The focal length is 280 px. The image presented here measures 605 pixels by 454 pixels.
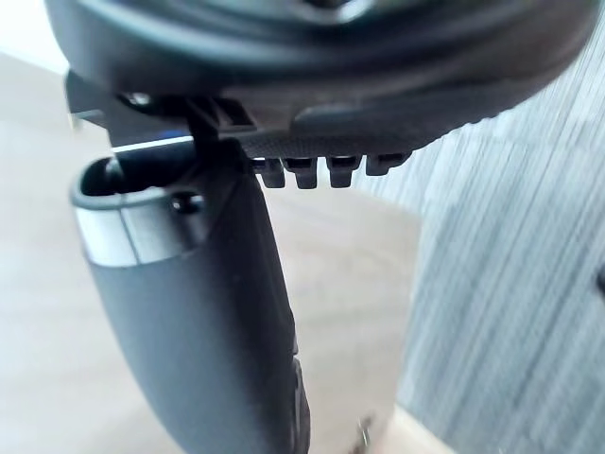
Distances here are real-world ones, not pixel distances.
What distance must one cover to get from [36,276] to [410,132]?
22.2 centimetres

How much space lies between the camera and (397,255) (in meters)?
0.521

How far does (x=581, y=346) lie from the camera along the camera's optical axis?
0.447m

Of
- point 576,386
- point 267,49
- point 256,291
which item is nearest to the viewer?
point 267,49

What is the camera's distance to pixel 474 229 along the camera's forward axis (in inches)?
22.49

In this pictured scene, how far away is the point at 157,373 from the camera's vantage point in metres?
0.055

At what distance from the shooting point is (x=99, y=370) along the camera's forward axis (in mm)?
198

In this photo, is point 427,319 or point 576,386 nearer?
point 576,386

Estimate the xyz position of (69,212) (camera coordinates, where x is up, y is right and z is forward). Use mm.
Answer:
(11, -152, 180)

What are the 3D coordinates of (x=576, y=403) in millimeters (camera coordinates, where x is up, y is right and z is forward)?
(-278, 429, 443)

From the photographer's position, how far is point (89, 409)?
0.195 meters

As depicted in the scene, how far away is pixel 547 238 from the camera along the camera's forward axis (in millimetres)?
490

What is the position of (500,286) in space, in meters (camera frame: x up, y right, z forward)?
(-0.104, 0.359, 0.532)

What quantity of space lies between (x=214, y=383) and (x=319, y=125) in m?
0.056

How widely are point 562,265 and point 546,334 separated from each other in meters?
0.120

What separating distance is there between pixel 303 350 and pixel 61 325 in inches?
9.64

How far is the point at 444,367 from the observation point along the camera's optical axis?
0.587 metres

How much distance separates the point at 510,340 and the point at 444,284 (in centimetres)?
14.5

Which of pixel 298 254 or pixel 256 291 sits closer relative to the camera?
pixel 256 291

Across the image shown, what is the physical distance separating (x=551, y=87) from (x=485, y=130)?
118 mm

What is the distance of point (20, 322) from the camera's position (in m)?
0.166

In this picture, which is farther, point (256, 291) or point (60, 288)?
point (60, 288)

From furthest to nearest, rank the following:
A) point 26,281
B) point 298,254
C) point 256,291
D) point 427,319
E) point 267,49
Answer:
point 427,319, point 298,254, point 26,281, point 256,291, point 267,49
